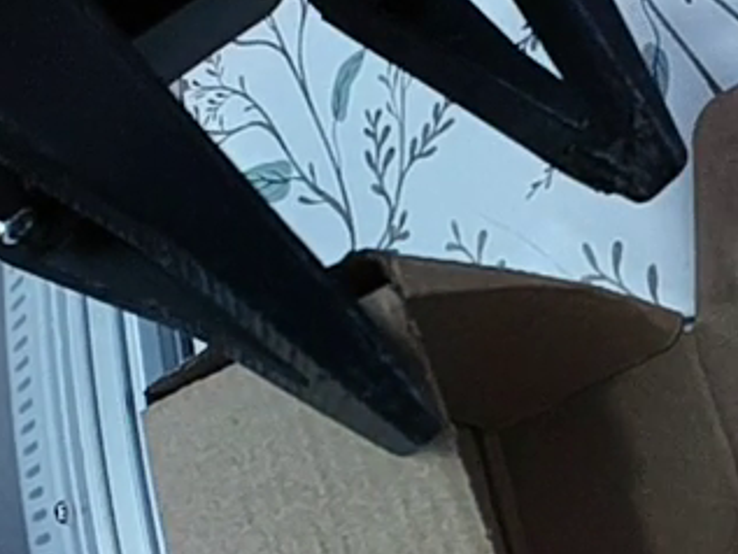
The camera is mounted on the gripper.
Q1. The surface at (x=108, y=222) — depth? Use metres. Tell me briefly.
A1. The camera is 0.077 m from the surface at (x=108, y=222).

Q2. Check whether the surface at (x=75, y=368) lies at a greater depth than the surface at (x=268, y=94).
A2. Yes

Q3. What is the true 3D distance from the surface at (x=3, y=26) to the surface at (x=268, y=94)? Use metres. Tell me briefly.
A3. It's about 0.215 m.

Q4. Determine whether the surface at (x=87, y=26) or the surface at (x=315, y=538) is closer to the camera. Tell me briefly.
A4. It's the surface at (x=87, y=26).

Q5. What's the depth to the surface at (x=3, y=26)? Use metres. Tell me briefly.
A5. The camera is 0.070 m from the surface at (x=3, y=26).

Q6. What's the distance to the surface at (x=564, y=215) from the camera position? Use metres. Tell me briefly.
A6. Looks like 0.195 m.

